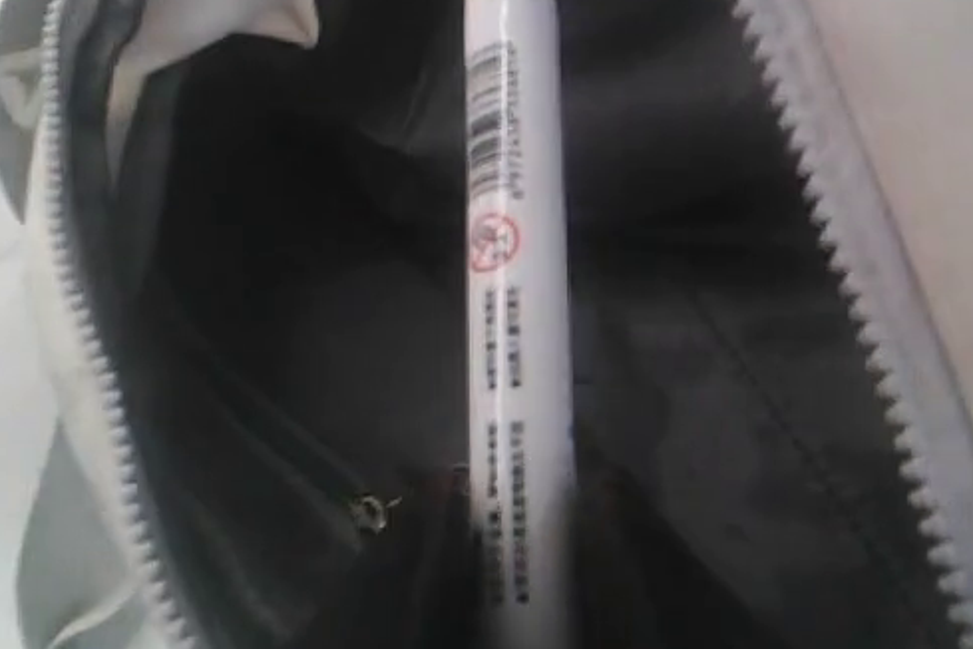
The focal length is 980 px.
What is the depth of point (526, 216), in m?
0.115
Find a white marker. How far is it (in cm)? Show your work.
Position in the image: (518, 237)
Edge pixels: (467, 320), (567, 318)
Apparent size = √((567 - 467)² + (320 - 318)²) = 100 px
True size ≈ 1.2 cm
Depth = focal length · true size / apparent size = 980 · 1.2 / 100 = 11.8 cm
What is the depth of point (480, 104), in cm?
12.1
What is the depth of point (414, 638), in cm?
8.1
